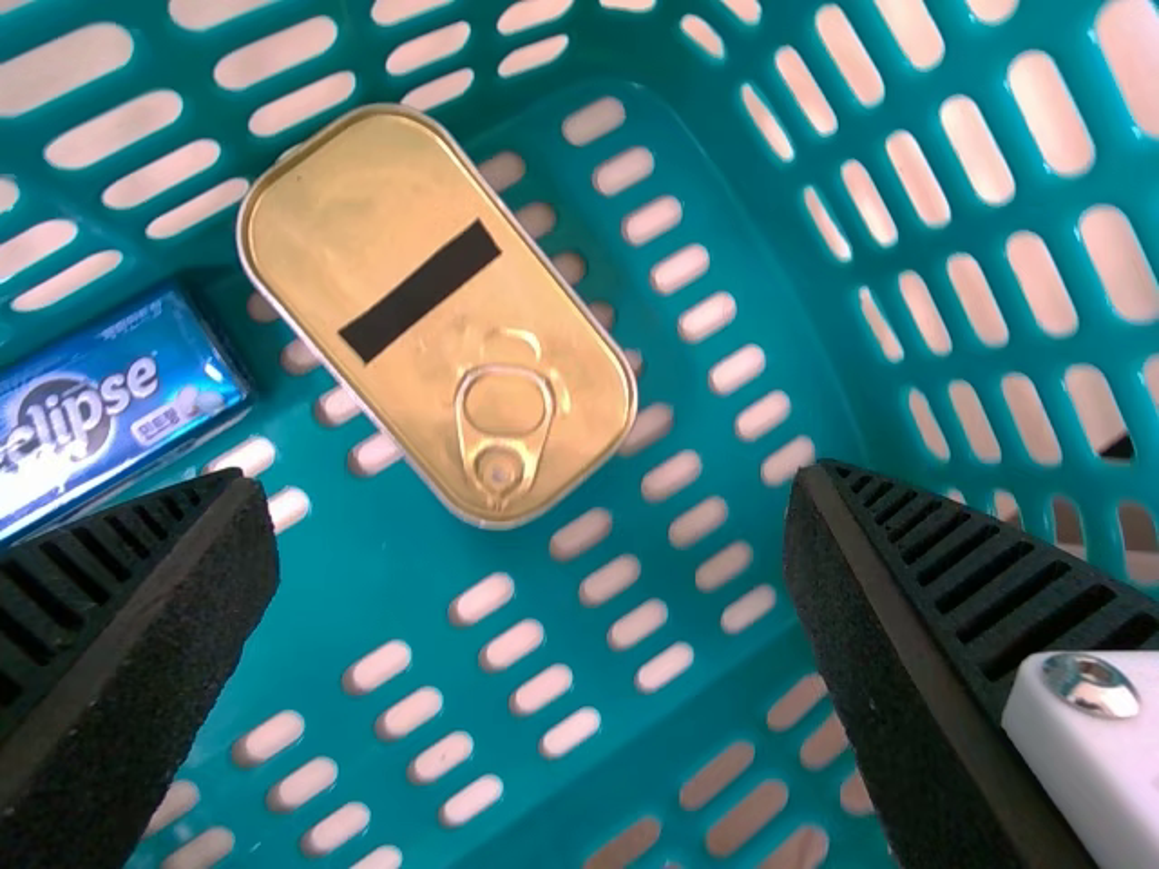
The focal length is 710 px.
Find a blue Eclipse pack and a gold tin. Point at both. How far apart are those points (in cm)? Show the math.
Blue Eclipse pack: pixel (114, 404), depth ~ 17.8 cm
Gold tin: pixel (415, 272), depth ~ 16.6 cm
Gap in the image plane ~ 8.5 cm
Depth gap = 17.8 - 16.6 = 1.2 cm
Total distance = sqrt(gap in the image plane**2 + depth gap**2) = sqrt(8.5**2 + 1.2**2) = 8.6 cm
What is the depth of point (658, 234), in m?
0.227
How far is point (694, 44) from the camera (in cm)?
20.0
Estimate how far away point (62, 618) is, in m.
0.081
